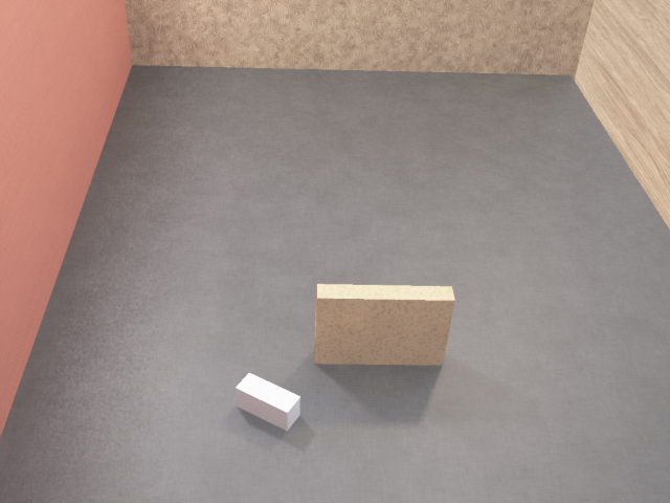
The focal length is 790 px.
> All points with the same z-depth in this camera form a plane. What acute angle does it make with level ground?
52 deg
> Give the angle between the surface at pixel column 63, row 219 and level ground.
90 deg
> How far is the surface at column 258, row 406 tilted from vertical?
0 deg
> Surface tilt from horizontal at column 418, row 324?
90 deg
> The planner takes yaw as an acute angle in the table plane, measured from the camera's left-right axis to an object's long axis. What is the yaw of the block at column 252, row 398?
29 deg
